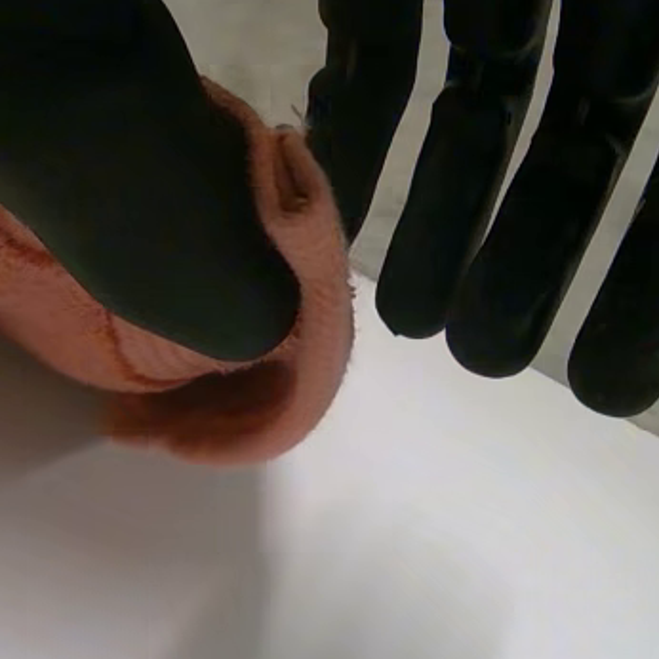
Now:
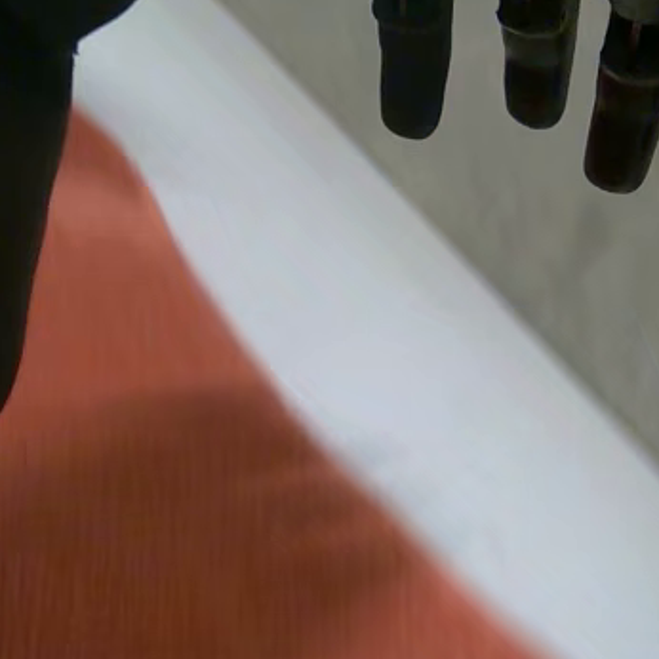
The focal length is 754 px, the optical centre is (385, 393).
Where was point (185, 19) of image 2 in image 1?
out of view
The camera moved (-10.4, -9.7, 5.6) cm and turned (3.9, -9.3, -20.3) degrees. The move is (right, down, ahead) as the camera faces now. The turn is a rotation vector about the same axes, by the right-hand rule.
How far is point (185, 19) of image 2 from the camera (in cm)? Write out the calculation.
Match in image 1: out of view, so can't triangulate
Depth ≈ 71.4 cm
